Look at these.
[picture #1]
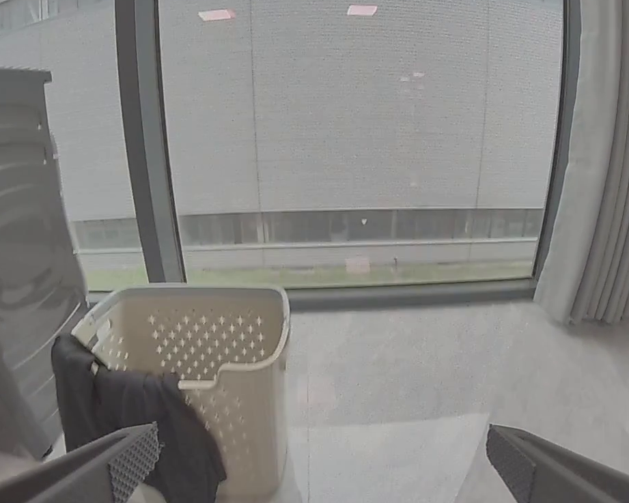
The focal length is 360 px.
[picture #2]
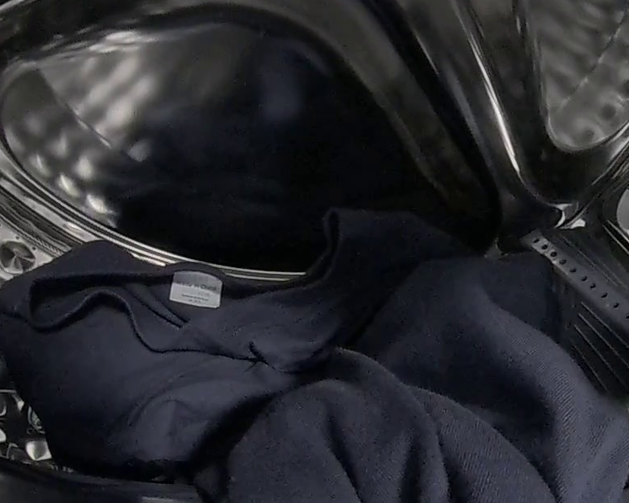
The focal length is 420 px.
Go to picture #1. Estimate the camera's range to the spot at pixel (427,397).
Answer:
Roughly 85.8 cm
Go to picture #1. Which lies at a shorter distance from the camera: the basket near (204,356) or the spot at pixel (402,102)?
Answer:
The basket near (204,356)
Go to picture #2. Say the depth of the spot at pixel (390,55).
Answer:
Roughly 22.2 cm
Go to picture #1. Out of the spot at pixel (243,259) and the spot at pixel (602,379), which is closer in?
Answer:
The spot at pixel (602,379)
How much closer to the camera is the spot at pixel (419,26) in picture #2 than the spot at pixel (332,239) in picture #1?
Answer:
106.3 cm
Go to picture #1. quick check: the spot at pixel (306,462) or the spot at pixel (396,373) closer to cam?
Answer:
The spot at pixel (306,462)
